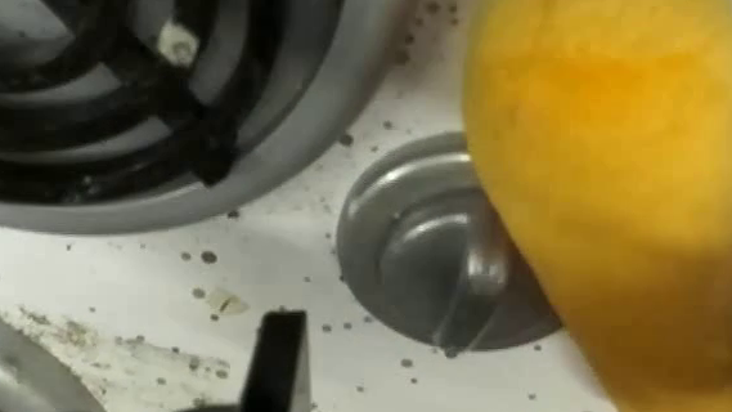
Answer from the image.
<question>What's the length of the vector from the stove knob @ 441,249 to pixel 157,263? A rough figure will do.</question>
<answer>Looks like 6 centimeters.</answer>
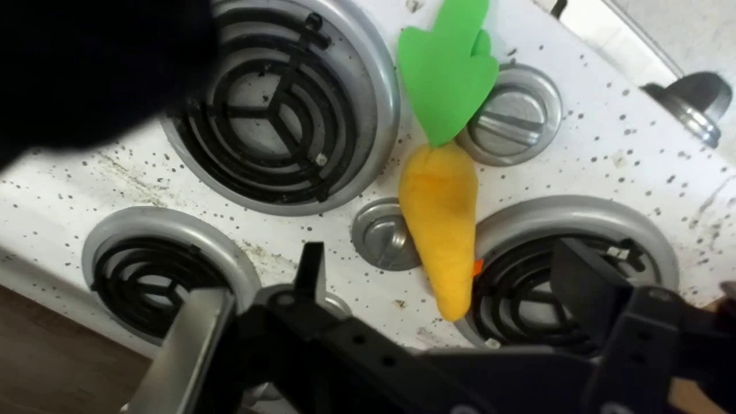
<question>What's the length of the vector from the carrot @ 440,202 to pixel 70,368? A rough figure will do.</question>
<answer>Looks like 34 centimeters.</answer>
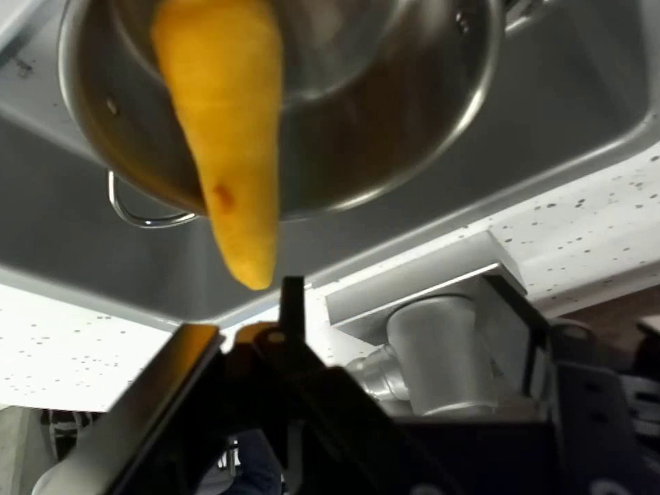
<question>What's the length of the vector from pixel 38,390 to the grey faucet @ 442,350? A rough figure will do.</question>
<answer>Looks like 28 centimeters.</answer>
